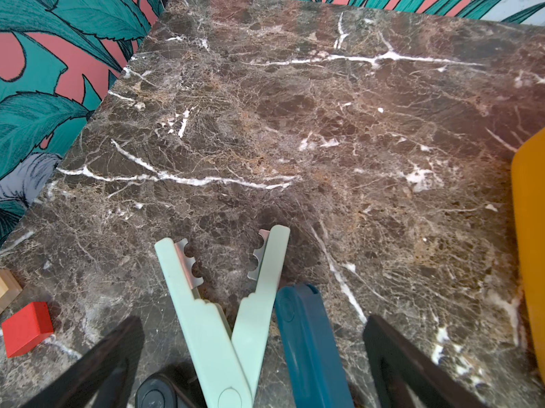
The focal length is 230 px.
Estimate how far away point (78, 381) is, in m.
0.06
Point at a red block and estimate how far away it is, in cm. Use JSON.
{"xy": [28, 326], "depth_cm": 20.0}
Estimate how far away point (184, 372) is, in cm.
18.8
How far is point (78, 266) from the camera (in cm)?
23.1
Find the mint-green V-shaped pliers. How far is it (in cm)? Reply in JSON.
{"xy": [226, 353], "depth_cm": 16.7}
